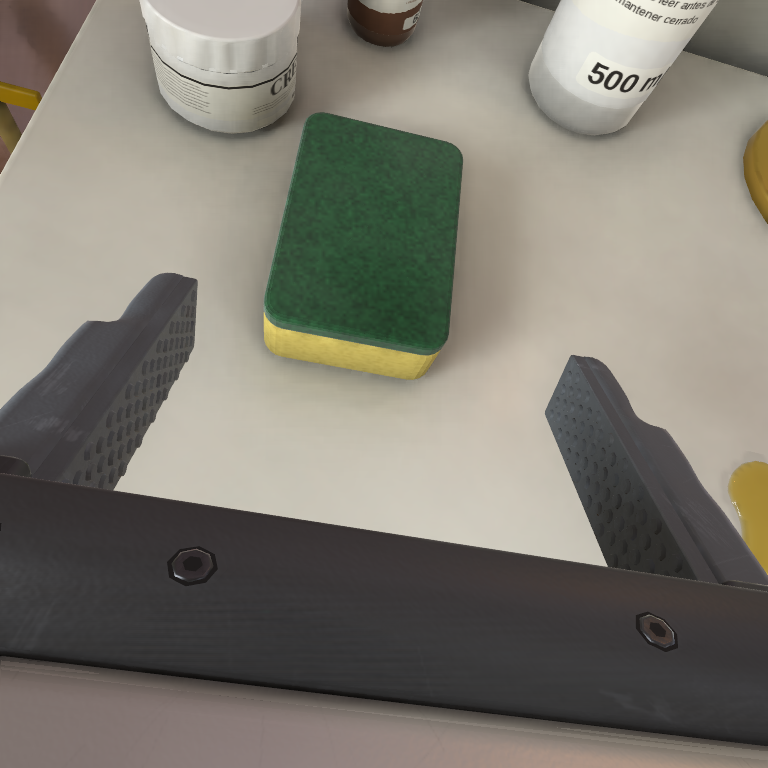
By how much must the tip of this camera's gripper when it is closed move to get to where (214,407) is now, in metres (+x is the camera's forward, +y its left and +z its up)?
(0.056, 0.061, -0.017)

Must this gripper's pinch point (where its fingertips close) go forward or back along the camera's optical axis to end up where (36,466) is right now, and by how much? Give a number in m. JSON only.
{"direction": "back", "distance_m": 0.072}

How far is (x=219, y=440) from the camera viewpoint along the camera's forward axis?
20.4 centimetres

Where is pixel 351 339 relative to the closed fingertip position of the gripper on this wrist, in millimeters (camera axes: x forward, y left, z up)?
(45, 11, 6)

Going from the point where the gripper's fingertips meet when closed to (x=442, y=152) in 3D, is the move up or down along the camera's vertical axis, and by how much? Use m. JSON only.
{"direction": "up", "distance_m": 0.084}

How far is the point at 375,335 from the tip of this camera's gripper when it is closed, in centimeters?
4.4

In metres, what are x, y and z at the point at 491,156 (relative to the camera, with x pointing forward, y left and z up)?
(0.278, -0.052, 0.110)

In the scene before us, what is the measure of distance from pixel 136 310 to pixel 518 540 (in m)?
0.154

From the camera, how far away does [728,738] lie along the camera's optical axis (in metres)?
0.056

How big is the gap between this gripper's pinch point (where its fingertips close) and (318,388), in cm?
7.1

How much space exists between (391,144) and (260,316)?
85 millimetres

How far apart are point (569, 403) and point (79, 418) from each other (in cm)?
11.0

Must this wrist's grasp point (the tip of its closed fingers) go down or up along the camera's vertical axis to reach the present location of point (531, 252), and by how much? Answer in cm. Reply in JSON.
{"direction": "up", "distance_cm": 5.1}

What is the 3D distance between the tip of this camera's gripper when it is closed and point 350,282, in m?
0.056

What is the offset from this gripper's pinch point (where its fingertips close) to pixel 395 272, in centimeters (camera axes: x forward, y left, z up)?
(5.3, -0.4, 3.1)

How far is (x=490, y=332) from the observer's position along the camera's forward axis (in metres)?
0.242

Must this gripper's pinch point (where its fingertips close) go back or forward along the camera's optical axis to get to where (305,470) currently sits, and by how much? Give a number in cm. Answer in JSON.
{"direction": "forward", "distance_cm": 5.4}

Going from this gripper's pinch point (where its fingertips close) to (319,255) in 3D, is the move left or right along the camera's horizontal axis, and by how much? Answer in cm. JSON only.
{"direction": "left", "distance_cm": 2.3}

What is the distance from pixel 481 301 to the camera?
0.247 metres

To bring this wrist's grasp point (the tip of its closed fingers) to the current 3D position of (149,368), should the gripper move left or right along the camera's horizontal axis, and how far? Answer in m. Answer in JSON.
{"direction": "left", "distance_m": 0.045}
